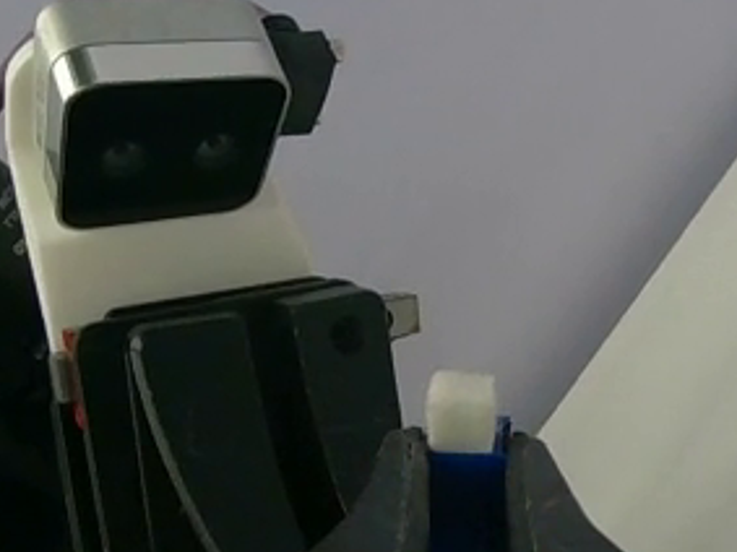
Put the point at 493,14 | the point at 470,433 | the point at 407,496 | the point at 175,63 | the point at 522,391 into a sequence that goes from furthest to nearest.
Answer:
1. the point at 522,391
2. the point at 493,14
3. the point at 175,63
4. the point at 470,433
5. the point at 407,496

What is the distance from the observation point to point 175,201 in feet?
0.674

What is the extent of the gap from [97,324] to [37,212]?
0.027 m

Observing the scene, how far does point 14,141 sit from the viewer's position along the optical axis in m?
0.201

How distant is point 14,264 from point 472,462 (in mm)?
176

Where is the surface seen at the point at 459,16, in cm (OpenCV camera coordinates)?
(6.1, -16.9, 67.5)

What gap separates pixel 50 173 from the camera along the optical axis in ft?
0.646

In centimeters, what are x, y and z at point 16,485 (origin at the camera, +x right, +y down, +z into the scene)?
(-9.6, 5.8, 29.1)

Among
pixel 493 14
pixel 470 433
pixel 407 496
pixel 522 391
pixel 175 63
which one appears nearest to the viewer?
pixel 407 496

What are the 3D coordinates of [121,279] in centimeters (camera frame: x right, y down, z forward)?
(-4.7, 0.1, 20.5)

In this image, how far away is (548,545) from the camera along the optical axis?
9.7 cm

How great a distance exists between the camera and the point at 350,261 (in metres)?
0.691

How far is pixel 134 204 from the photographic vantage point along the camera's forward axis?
0.202 m

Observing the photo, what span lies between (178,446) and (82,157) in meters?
0.054

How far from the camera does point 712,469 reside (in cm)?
53.8

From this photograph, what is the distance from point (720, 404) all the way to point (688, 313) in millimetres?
92

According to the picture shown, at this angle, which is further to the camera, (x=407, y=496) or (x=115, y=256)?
(x=115, y=256)

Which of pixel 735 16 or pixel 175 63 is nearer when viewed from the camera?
pixel 175 63

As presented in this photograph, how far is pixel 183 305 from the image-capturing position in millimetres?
203

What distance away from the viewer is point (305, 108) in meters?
0.213

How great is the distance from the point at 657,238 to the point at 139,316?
0.599 m

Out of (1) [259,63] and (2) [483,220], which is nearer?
(1) [259,63]

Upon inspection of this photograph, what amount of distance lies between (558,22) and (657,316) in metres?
0.210
